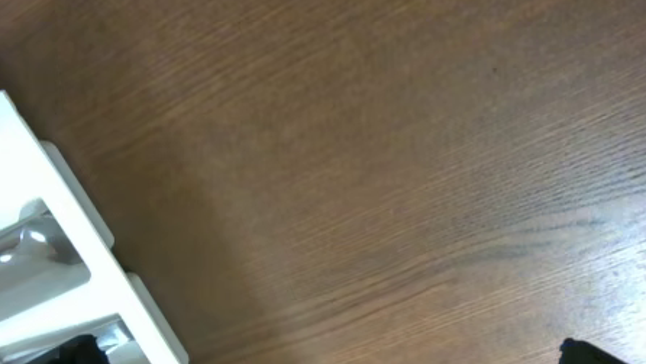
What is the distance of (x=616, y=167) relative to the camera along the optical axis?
27.4cm

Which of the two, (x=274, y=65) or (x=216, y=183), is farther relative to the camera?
(x=216, y=183)

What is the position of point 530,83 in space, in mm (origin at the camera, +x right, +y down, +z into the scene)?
(120, -57, 270)

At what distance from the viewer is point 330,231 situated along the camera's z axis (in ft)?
1.031

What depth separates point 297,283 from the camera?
329 millimetres

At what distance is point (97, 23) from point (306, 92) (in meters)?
0.143

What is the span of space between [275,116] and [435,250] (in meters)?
0.134

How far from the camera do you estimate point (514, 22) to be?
0.864 ft

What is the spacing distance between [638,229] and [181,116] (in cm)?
29.5

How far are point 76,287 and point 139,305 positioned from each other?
0.057m

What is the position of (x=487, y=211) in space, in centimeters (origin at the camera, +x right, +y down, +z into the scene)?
(10.3, 1.8, 29.4)

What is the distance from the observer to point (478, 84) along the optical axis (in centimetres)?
27.5

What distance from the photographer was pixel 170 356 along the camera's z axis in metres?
0.322

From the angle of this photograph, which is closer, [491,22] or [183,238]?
[491,22]

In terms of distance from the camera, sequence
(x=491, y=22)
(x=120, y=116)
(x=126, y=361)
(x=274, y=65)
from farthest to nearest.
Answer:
(x=126, y=361), (x=120, y=116), (x=274, y=65), (x=491, y=22)

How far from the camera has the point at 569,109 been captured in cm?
27.1

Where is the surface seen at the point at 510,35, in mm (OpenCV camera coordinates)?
(106, -83, 265)

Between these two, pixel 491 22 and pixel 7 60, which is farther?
pixel 7 60

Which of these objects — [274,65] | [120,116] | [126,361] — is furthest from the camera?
[126,361]

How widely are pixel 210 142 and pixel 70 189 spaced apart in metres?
0.096

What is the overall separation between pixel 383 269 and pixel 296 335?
84 millimetres

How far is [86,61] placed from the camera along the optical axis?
31.2cm

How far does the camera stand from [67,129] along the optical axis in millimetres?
327
